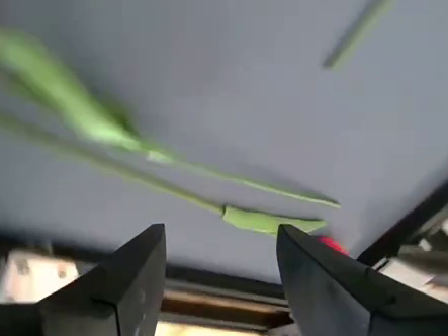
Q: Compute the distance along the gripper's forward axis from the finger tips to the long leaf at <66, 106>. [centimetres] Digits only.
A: 11.3
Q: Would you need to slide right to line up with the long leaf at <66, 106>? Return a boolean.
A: False
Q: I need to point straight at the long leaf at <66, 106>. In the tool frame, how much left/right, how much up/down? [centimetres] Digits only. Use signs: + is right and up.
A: (-9.0, 2.9)
